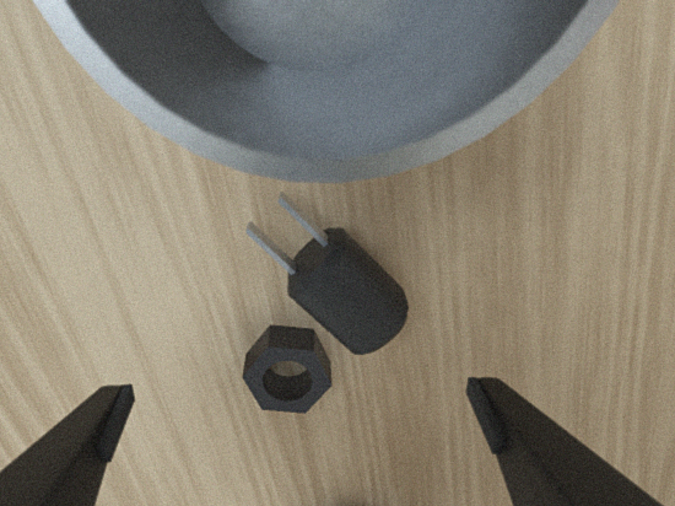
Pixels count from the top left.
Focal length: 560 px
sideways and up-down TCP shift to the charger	Right: 1 cm, then up: 1 cm
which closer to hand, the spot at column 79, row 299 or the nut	The nut
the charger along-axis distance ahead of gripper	4 cm
